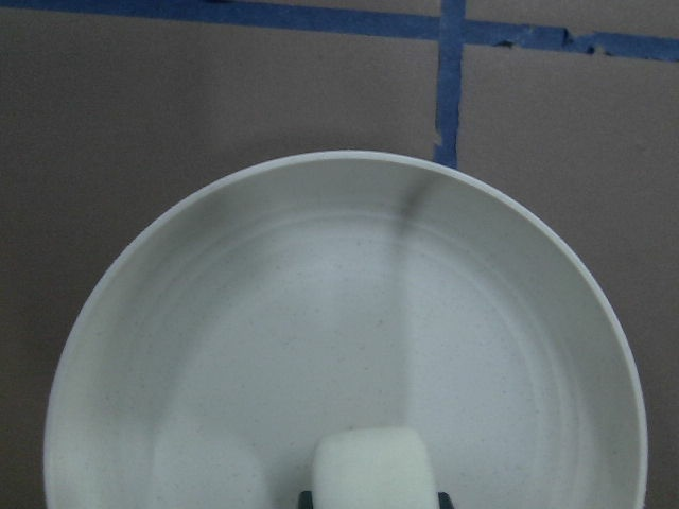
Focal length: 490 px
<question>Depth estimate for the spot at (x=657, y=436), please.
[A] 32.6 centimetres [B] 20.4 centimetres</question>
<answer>[B]</answer>
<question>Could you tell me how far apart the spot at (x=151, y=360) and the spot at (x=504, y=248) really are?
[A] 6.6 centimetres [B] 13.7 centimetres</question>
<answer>[B]</answer>
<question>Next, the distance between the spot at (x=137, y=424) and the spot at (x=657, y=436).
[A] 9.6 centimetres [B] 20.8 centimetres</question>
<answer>[B]</answer>
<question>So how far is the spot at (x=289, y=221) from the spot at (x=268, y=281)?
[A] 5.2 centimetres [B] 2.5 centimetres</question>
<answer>[B]</answer>
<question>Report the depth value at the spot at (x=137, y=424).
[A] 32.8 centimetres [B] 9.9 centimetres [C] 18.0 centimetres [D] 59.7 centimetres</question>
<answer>[C]</answer>
